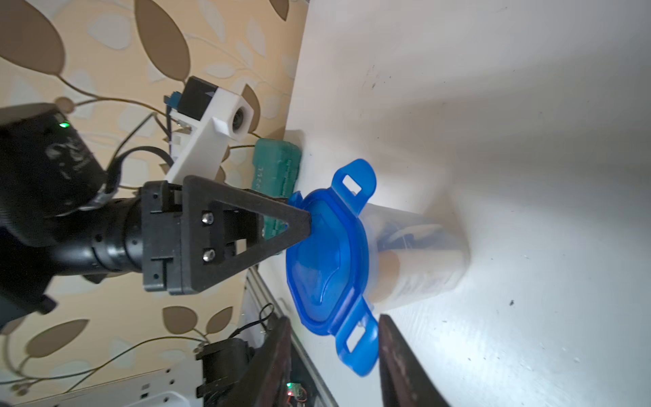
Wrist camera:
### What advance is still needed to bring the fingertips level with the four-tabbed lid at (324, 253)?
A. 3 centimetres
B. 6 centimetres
B. 6 centimetres

